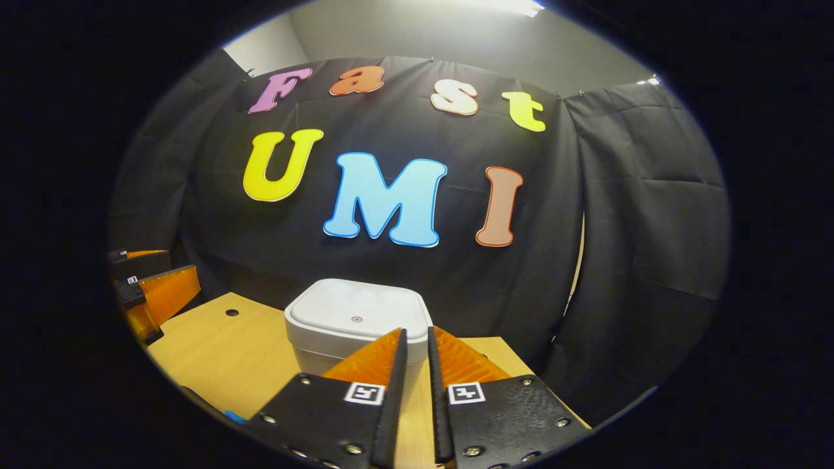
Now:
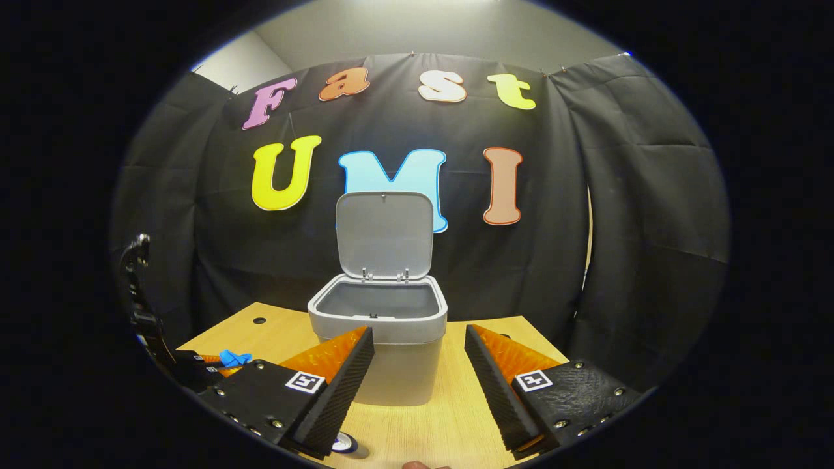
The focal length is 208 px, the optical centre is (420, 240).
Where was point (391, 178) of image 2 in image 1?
[388, 185]
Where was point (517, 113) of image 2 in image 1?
[525, 134]
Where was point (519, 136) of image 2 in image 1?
[524, 158]
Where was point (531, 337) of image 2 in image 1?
[507, 359]
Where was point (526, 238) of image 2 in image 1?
[515, 262]
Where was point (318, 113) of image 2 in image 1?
[326, 107]
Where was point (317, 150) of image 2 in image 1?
[317, 145]
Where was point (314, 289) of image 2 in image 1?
[293, 288]
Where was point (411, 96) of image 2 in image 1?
[422, 103]
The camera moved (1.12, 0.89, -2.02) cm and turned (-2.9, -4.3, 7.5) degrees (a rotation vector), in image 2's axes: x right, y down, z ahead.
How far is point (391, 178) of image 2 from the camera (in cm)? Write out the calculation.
In image 1: (388, 185)
Lens distortion: too large to triangulate
Estimated depth ≈ 60.3 cm
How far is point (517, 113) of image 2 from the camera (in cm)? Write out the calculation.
In image 1: (525, 134)
Lens distortion: too large to triangulate
Estimated depth ≈ 59.6 cm
